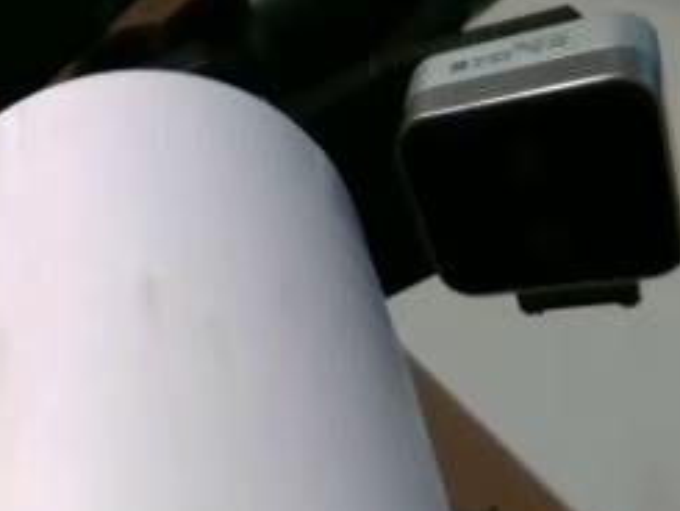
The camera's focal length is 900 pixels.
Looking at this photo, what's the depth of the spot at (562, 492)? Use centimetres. 70.8 cm
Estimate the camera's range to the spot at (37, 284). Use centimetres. 9.0 cm
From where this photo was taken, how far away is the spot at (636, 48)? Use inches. 6.4 in
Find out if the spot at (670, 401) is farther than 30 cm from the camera Yes
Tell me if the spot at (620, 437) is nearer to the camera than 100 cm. Yes
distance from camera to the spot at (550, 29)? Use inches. 7.0 in
